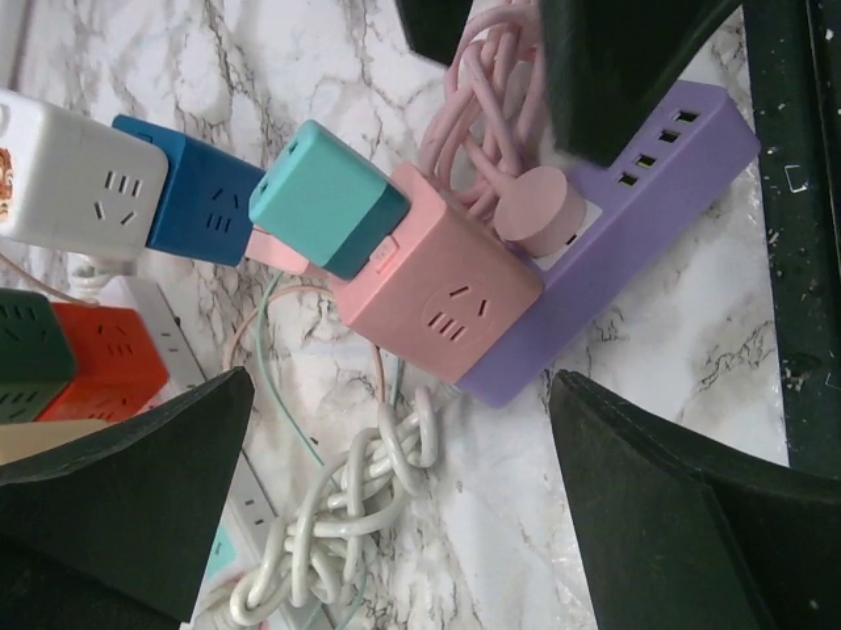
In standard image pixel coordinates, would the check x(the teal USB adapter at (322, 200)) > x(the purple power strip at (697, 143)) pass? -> no
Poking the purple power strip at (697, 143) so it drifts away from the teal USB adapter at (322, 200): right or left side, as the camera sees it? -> left
